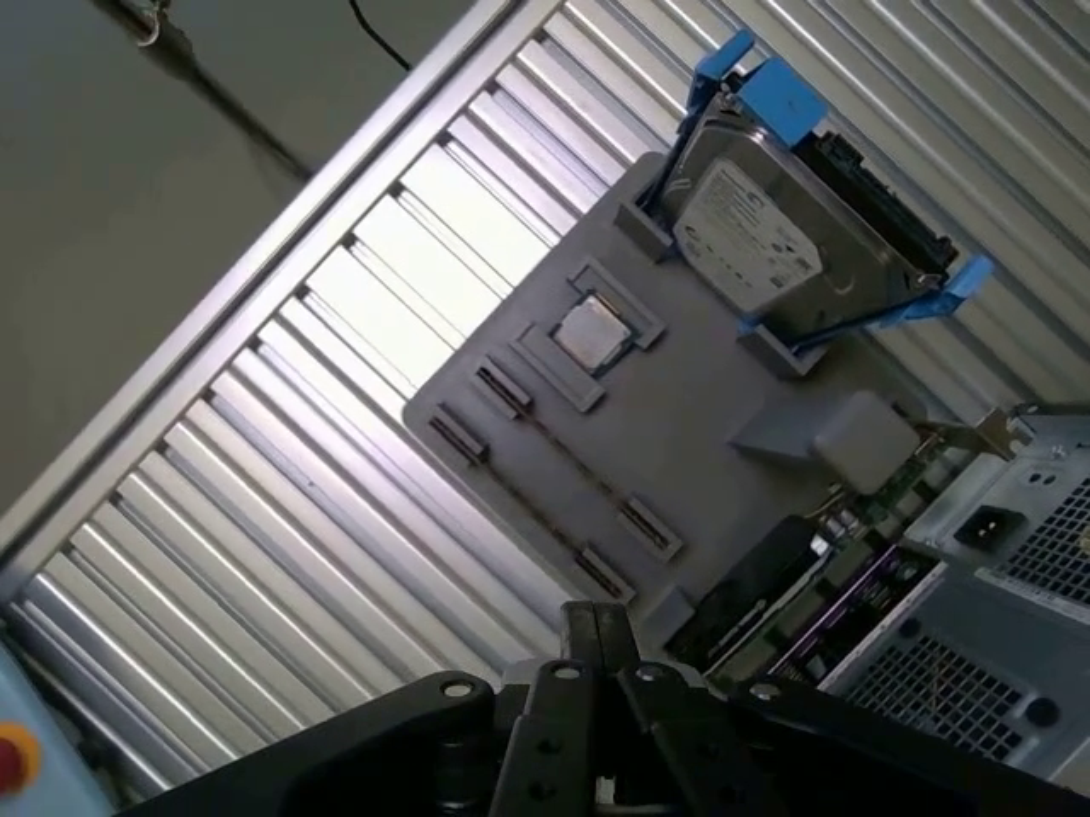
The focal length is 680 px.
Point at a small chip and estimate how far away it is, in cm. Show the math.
Position in the image: (591, 332)
Edge pixels: (570, 311), (617, 358)
Apparent size = sqrt((617 - 570)^2 + (358 - 311)^2) = 66 px
True size: about 3.6 cm
Depth = focal length * true size / apparent size = 680 * 3.6 / 66 = 37.1 cm
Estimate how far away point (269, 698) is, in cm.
37.9
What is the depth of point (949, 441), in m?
0.286
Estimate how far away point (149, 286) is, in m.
1.130
